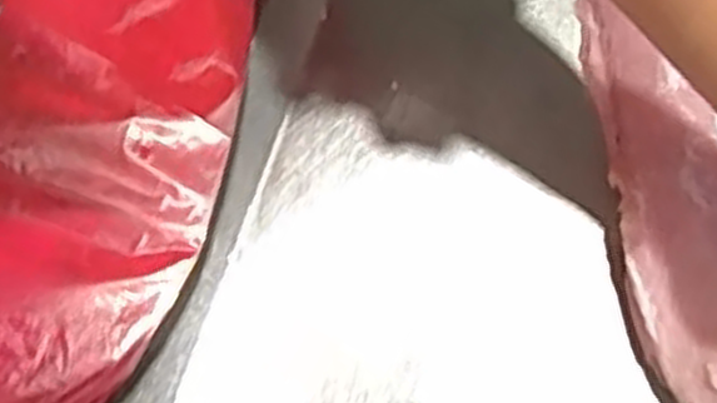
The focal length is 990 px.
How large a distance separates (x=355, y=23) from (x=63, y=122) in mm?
299

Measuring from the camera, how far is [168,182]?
0.41m

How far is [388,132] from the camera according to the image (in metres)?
0.56

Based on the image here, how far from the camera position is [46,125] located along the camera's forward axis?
0.32m

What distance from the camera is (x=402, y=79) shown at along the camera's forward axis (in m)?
0.57

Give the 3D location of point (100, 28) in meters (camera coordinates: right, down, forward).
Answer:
(-0.079, -0.053, 0.331)

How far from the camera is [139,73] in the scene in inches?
14.13

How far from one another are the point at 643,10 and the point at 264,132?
0.25m

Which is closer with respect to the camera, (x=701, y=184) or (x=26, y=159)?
(x=26, y=159)

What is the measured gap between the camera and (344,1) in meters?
0.61

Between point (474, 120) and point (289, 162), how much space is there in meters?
0.11

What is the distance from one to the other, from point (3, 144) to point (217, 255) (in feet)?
0.81

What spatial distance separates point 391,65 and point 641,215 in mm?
173

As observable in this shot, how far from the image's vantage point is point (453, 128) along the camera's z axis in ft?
1.84

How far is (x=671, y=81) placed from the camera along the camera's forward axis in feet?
1.67

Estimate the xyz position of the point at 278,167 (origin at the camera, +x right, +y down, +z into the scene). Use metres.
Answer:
(-0.042, -0.018, 0.560)

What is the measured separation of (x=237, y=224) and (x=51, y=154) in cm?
22.8

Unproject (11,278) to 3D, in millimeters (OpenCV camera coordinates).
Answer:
(-107, 25, 330)

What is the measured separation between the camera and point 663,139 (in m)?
0.50
